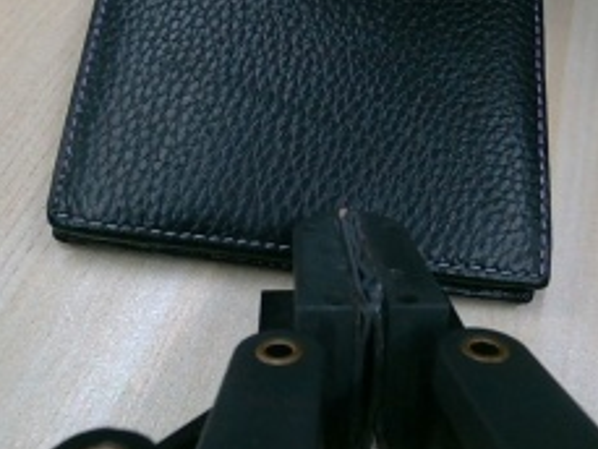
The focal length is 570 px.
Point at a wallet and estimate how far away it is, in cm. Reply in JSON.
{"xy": [309, 71], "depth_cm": 12.7}
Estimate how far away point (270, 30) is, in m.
0.130
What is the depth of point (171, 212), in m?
0.112
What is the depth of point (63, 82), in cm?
13.4
